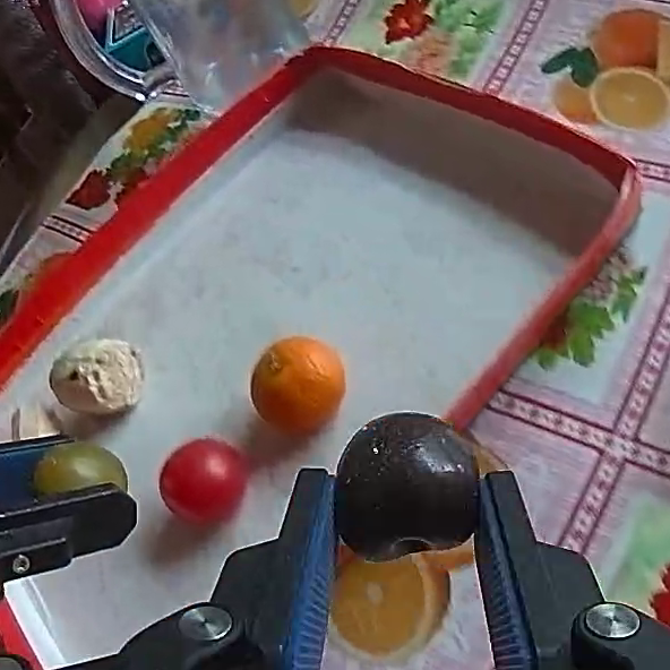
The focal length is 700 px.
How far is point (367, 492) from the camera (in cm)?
11.8
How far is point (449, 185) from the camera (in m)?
0.309
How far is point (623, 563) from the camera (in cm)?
20.3
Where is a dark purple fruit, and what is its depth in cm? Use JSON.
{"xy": [406, 500], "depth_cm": 11.6}
